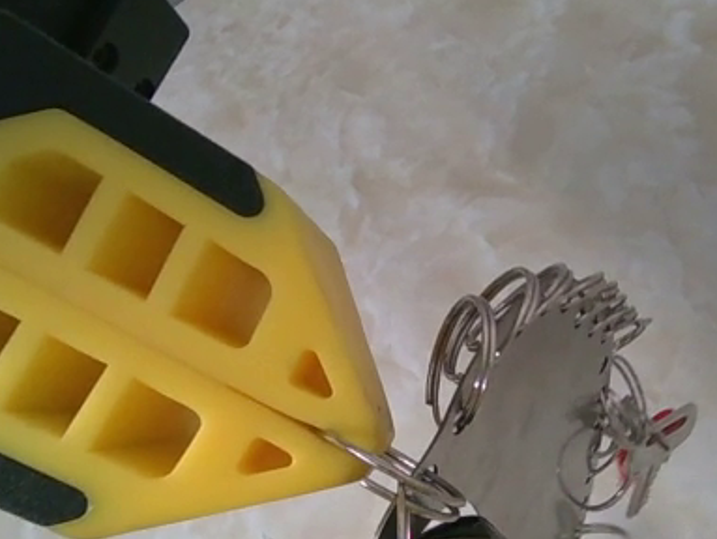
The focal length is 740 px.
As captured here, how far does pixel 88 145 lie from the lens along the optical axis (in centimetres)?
9.2

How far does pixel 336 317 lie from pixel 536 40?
1.200ft

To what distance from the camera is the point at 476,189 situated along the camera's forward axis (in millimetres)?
382

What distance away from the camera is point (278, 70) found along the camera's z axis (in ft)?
1.661

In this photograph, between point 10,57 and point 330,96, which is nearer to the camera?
point 10,57

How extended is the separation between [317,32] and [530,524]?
444 millimetres

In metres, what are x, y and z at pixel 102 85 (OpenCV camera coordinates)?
(-0.031, -0.022, 0.092)

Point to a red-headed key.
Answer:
[663,427]

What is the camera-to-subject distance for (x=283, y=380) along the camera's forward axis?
9.5cm

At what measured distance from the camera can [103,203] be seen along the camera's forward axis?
0.092 m

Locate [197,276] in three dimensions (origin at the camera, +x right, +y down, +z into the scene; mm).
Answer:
(-20, 1, 95)

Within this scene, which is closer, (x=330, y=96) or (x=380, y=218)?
(x=380, y=218)

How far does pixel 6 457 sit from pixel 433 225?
30.7 cm

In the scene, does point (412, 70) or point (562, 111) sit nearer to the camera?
point (562, 111)

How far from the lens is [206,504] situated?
9.3 cm

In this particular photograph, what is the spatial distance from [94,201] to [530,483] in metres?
0.079

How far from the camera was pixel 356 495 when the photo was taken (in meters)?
0.319

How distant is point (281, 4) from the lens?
547 mm

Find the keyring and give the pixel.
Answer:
[530, 408]
